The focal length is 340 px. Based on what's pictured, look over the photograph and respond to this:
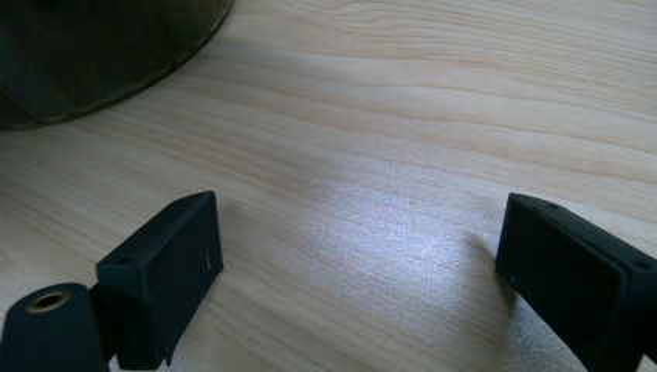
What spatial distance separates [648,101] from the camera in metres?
0.131

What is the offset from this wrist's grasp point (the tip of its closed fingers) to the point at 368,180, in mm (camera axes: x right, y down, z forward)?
(5, -8, 2)

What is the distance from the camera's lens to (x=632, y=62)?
14.1 cm

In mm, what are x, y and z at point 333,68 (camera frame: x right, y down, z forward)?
(3, -48, 139)

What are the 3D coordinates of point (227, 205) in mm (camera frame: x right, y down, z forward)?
(-33, 6, 110)

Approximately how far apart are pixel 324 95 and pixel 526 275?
0.301ft

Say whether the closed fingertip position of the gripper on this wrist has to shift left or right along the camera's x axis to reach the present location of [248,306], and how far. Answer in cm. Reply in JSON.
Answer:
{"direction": "left", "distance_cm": 3.1}

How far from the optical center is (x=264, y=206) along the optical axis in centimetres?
11.0

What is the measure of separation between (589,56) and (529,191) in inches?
3.09

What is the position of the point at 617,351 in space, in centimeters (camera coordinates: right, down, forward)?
(5.1, 2.9, 5.9)

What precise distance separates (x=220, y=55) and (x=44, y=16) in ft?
0.197

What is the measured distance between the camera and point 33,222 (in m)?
0.107

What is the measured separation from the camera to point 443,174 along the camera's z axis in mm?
116

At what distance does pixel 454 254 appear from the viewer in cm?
10.2

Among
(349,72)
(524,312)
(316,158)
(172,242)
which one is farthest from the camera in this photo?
(349,72)

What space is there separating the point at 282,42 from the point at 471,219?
0.106 m

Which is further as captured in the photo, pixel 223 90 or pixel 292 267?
pixel 223 90

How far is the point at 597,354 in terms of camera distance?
0.061m

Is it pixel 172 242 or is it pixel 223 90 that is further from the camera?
pixel 223 90

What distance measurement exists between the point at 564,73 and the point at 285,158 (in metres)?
0.121

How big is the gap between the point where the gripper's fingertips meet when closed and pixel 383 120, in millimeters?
36

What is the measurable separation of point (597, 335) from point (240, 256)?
0.086 m

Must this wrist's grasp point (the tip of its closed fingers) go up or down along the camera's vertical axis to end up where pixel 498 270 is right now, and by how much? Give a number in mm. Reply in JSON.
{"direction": "down", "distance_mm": 18}

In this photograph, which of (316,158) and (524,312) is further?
(316,158)

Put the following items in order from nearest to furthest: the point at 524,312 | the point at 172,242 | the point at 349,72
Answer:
the point at 172,242
the point at 524,312
the point at 349,72

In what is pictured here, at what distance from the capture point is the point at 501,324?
0.093m

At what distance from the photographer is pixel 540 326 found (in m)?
0.093
